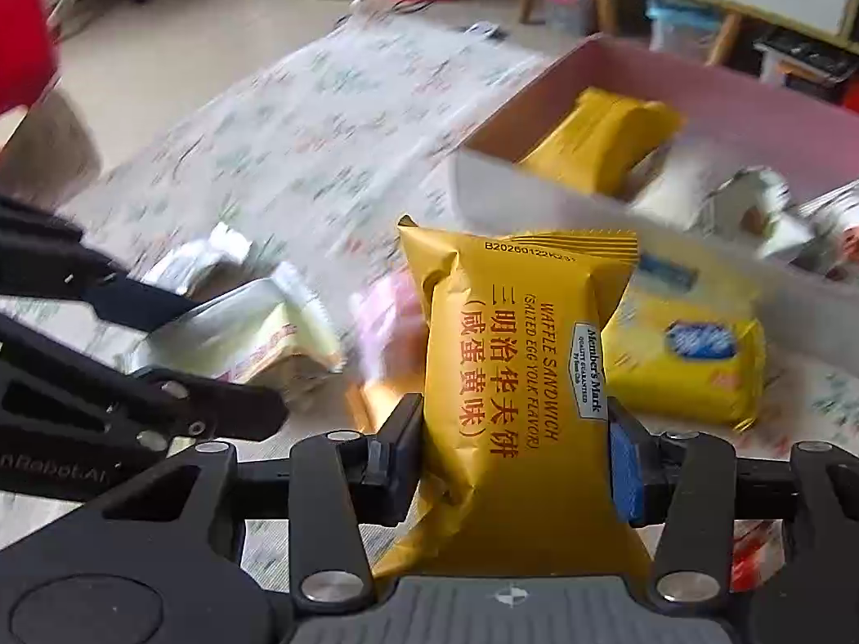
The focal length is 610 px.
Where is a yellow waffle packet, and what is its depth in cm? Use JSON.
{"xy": [691, 359], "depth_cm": 24.9}
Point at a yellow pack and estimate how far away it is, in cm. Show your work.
Location: (609, 134)
Edge pixels: (571, 113), (632, 168)
Span in the image = √((632 − 571)² + (168 − 113)²) = 82 px
Physical span ≈ 4.7 cm
Depth = focal length × physical span ÷ span in the image = 610 × 4.7 ÷ 82 = 35.0 cm
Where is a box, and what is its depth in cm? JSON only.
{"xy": [822, 149], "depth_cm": 39.3}
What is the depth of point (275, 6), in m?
1.47
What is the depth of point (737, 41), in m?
1.11
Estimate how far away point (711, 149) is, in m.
0.40
